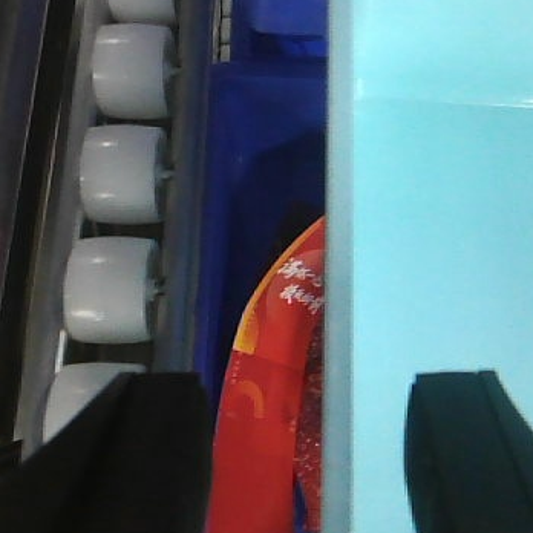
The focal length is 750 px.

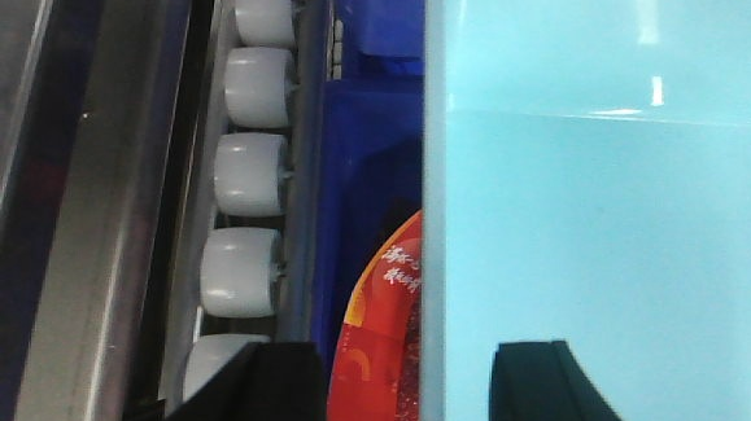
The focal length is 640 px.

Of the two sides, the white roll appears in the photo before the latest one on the left.
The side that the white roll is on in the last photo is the left.
